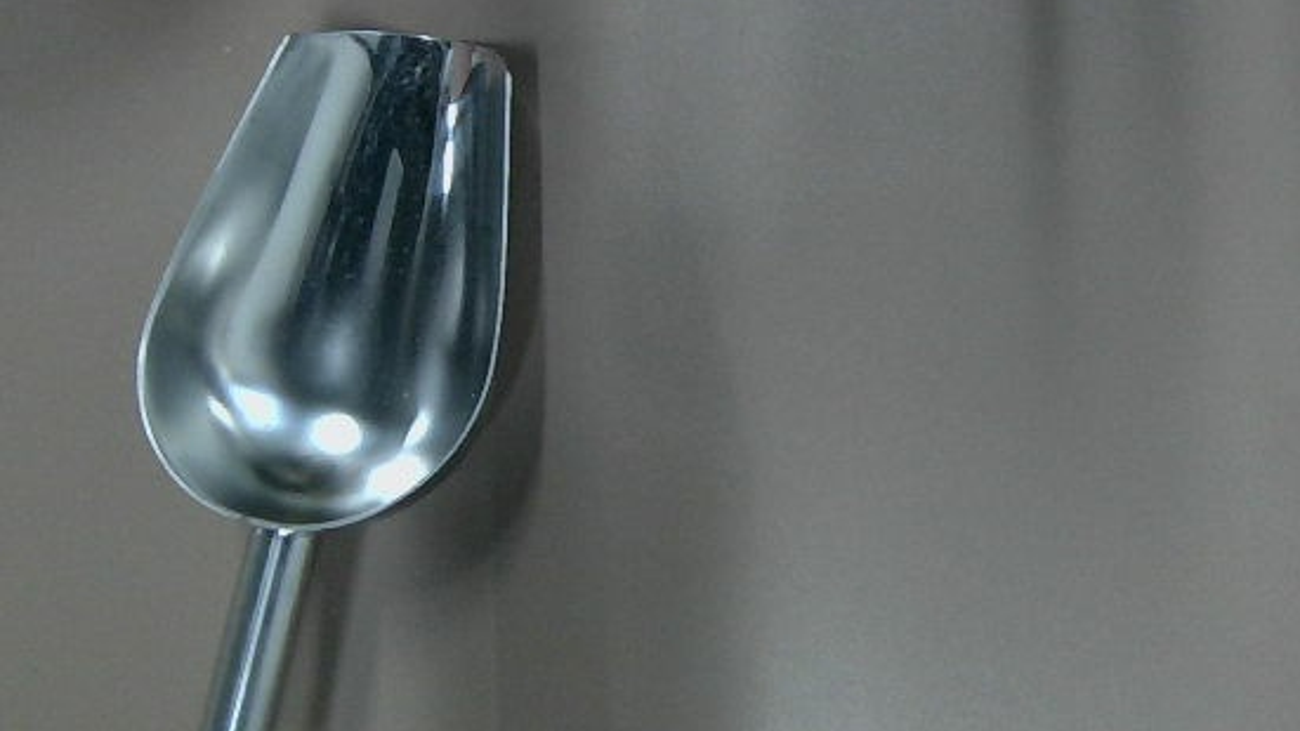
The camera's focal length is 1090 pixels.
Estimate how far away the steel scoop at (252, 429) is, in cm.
27.5
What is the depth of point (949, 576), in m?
0.309
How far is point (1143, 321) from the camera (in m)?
0.305
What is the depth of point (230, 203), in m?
0.290
